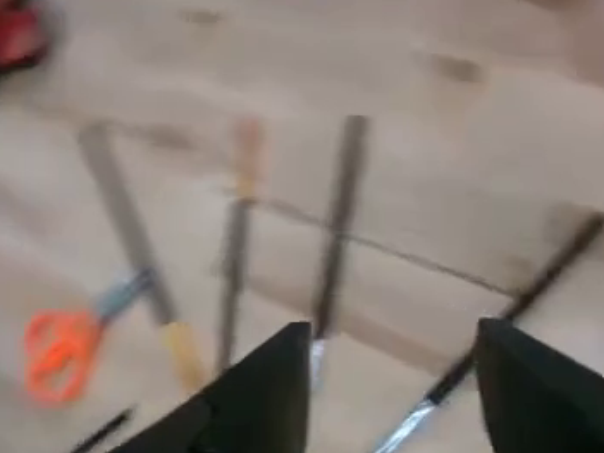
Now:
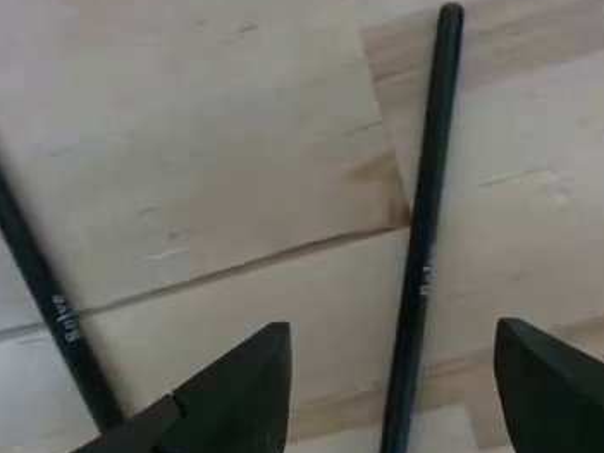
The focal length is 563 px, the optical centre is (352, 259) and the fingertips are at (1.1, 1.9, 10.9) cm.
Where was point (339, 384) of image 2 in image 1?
[432, 343]
